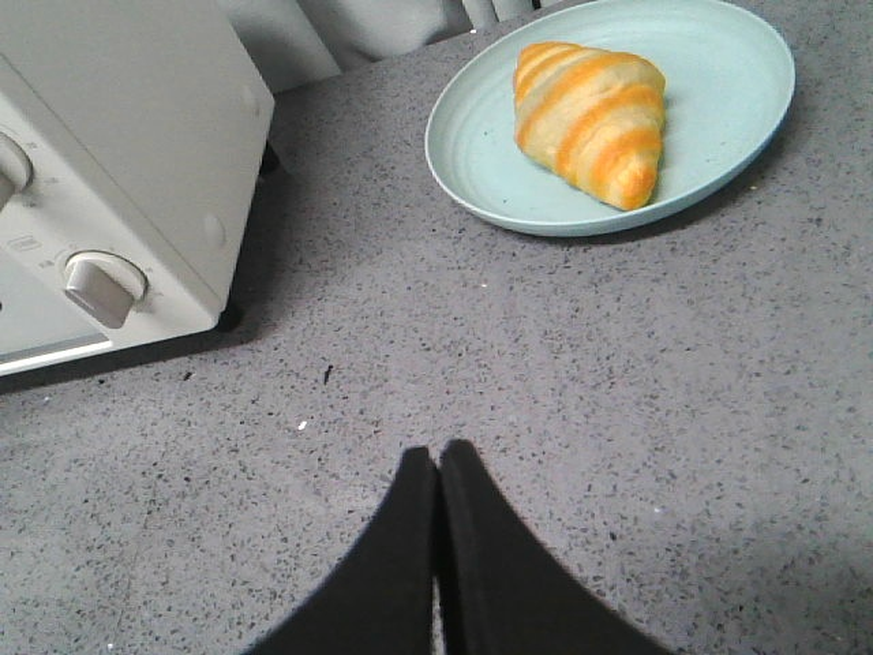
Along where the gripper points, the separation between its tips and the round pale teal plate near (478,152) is 33.4 cm.
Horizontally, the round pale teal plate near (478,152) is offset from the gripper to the right.
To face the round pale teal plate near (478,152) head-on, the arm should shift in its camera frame up.
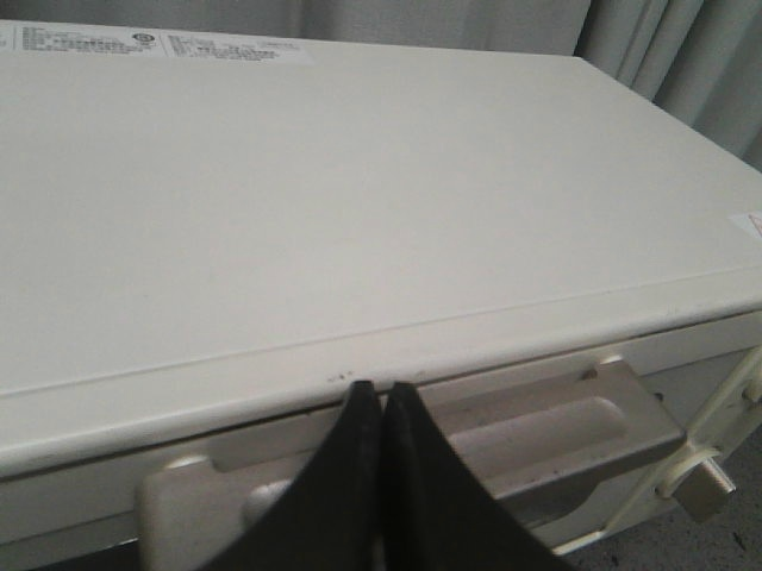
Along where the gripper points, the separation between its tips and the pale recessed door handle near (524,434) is 1.4 cm.
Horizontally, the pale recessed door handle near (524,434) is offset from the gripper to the right.
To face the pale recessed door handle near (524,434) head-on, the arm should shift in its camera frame down.
